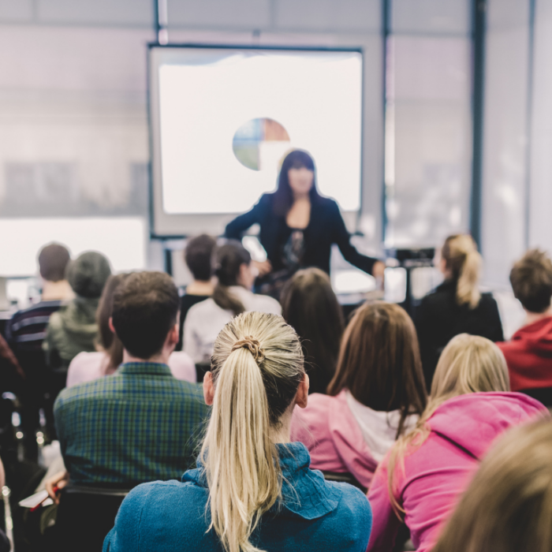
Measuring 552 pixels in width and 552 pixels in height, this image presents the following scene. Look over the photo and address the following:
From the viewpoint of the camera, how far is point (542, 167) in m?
5.02

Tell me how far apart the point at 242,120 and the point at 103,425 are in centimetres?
406

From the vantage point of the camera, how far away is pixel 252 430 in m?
0.88

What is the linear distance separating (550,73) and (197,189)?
3082mm

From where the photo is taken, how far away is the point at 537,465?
41 centimetres

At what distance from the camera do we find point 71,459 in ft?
4.71

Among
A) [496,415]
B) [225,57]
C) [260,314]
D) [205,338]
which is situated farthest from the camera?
[225,57]

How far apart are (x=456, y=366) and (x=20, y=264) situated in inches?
185

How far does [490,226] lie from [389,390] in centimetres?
465

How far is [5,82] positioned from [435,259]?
12.8ft

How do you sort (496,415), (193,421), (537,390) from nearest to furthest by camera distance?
(496,415) < (193,421) < (537,390)

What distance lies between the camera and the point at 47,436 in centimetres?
294

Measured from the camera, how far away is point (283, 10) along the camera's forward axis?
18.0 ft

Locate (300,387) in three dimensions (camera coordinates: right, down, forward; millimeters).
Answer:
(42, 193, 1022)

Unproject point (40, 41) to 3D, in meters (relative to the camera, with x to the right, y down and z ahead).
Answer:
(-2.04, -2.04, 5.12)

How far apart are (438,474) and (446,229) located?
16.6 ft

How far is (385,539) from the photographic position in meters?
1.35

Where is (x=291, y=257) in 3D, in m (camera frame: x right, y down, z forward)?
(0.08, -0.10, 3.24)

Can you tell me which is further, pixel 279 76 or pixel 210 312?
pixel 279 76

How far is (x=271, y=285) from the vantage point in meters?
3.20

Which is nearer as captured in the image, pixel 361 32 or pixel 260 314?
pixel 260 314

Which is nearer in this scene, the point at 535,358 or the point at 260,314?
the point at 260,314

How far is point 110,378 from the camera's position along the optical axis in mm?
1462
